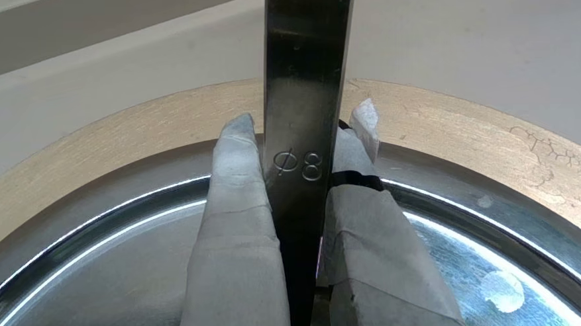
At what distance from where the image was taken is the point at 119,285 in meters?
0.122

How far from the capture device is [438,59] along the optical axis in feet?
0.524

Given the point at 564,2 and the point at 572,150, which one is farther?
the point at 564,2

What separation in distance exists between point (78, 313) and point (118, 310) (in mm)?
12

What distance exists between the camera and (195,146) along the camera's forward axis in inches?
5.35

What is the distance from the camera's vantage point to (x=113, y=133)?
137 millimetres

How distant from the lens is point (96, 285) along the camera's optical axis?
0.123m

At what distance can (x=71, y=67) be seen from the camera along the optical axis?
15.7 cm

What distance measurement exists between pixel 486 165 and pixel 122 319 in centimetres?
11.7

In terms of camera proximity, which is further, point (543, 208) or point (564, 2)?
point (564, 2)

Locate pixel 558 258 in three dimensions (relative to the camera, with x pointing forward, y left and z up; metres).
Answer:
(0.122, -0.072, -0.026)

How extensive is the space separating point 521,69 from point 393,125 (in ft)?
0.181

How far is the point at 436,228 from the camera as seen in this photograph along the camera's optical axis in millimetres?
129

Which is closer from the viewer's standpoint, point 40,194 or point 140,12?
point 40,194

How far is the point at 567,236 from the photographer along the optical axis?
124mm

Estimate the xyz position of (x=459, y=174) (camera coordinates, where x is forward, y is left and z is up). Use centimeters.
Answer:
(13.4, -5.1, -0.3)

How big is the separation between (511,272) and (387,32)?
0.093 m
